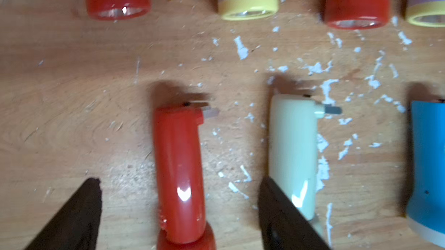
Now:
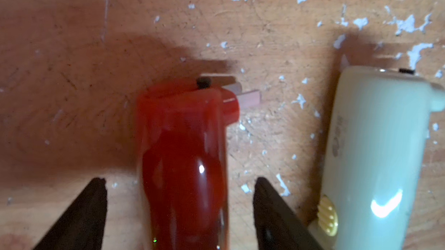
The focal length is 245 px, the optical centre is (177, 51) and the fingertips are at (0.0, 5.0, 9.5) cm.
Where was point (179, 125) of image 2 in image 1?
[171, 127]
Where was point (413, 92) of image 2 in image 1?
[302, 106]
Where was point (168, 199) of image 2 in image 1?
[168, 174]
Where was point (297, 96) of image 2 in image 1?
[248, 114]
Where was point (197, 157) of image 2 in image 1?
[181, 146]
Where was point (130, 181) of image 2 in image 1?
[150, 164]
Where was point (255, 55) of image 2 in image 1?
[218, 90]
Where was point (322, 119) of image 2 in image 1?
[266, 128]
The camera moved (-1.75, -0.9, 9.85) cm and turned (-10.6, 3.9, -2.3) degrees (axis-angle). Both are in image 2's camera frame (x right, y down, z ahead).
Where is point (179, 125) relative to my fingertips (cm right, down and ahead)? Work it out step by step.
In image 1: (171, 127)
Lens distortion: small, but non-square pixels can throw off triangulation
Estimated depth ≈ 8.1 cm
Right of the camera ≈ 0.0 cm
Down from the camera ≈ 2.3 cm
From the fingertips = (right, down, depth) - fingertips = (0.0, 2.3, 8.1) - (0.0, 5.0, 9.5) = (0.0, -2.7, -1.4) cm
Between the fingers? no
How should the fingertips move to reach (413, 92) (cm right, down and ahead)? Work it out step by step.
In image 1: (302, 106)
Lens distortion: small
With the camera's turn undone = (302, 106) rotated by (10.6, -3.9, 2.3) degrees = (278, 63)
Shift in x = 278 - 413 = -135 px
Pixels from centre = 278 - 177 = 101 px
Depth = (focal length × move right - pixels from centre × move ahead) / shift = (245 × (-1.75) - 101 × 9.85) / (-135) = (-428.75 - 994.85) / (-135) = -1423.6 / (-135) = 10.5 cm
Right of the camera = (x - centre x) × depth / focal length = (413 - 177) × 10.5 / 245 = 10.1 cm
Down from the camera = (y - centre y) × depth / focal length = (92 - 51) × 10.5 / 245 = 1.8 cm
From the fingertips = (right, down, depth) - fingertips = (10.1, 1.8, 10.5) - (0.0, 5.0, 9.5) = (10.1, -3.2, 1.0) cm
Between the fingers? no
